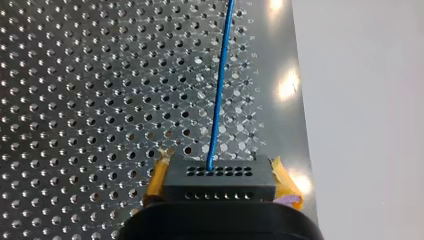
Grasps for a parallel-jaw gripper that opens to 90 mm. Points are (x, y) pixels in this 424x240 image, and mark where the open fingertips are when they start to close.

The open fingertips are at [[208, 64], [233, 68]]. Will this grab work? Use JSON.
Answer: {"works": true}

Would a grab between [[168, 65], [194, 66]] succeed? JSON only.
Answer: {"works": false, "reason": "misses"}

